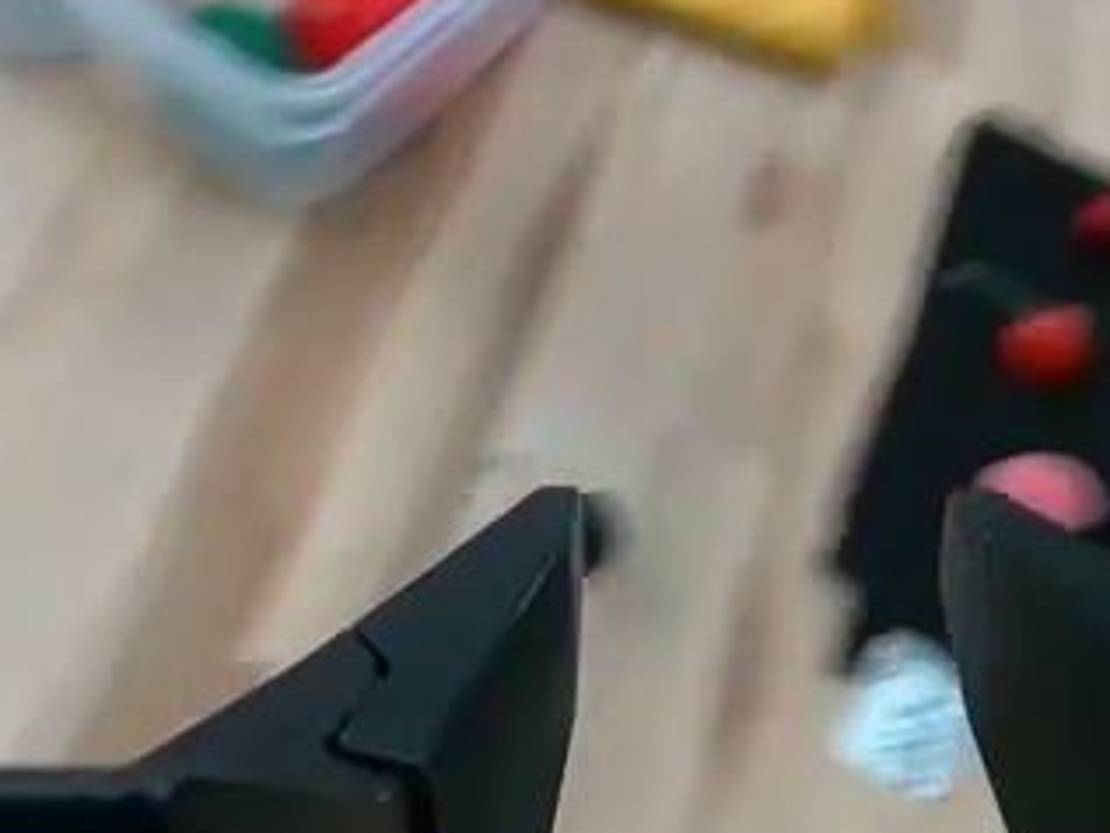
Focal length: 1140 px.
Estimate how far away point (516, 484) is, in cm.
36.6
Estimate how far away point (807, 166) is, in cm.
45.7
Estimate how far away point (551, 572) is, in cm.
8.6
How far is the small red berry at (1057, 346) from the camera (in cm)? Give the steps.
Physical size ~ 3.4 cm
Opposite edges: (999, 346), (1094, 346)
Size in pixels = 1094 - 999 = 95 px
Depth = focal length * physical size / size in pixels = 1140 * 3.4 / 95 = 40.8 cm
